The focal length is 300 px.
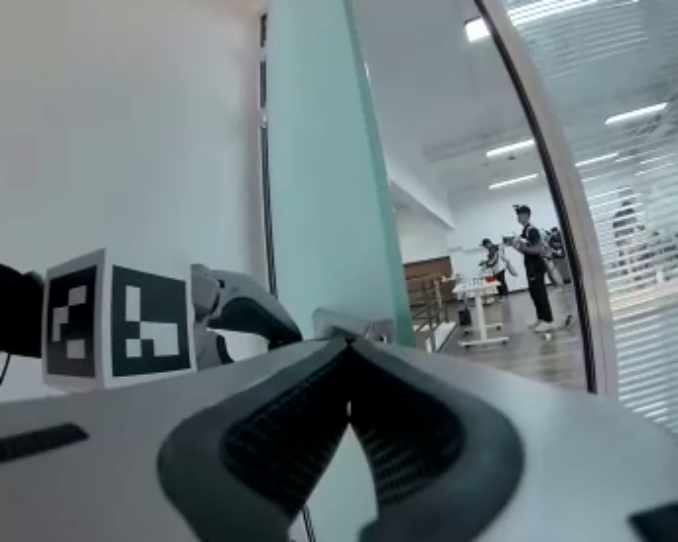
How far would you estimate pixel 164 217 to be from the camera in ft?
2.42

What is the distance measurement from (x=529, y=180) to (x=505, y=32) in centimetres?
416.0

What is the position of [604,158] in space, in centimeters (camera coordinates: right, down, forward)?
(63.5, -22.8, 52.3)

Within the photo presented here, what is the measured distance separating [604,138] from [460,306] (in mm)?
4419

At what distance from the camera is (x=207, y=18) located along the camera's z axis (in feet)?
2.69

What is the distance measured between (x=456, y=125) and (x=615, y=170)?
169.72 inches

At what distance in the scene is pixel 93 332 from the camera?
116 millimetres

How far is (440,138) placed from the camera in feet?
14.23

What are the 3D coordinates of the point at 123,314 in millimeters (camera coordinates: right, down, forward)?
(-100, 25, 127)

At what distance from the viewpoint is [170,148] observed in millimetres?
743

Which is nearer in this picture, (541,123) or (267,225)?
(541,123)

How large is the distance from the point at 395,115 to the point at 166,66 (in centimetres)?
388.4

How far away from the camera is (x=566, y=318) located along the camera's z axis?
11.029 ft

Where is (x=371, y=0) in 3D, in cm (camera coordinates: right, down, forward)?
(29.8, -253.0, 205.4)

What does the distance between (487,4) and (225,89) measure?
0.96 m

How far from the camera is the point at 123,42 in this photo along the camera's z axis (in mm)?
562

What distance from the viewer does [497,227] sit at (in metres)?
4.10

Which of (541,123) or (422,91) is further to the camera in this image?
(422,91)

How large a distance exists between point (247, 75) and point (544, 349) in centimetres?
343.6

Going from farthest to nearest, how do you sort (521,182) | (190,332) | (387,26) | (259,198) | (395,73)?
(521,182)
(395,73)
(387,26)
(259,198)
(190,332)

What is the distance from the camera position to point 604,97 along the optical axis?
0.50m

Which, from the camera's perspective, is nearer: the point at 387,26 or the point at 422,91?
the point at 387,26

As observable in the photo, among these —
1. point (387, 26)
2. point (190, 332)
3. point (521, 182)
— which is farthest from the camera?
point (521, 182)
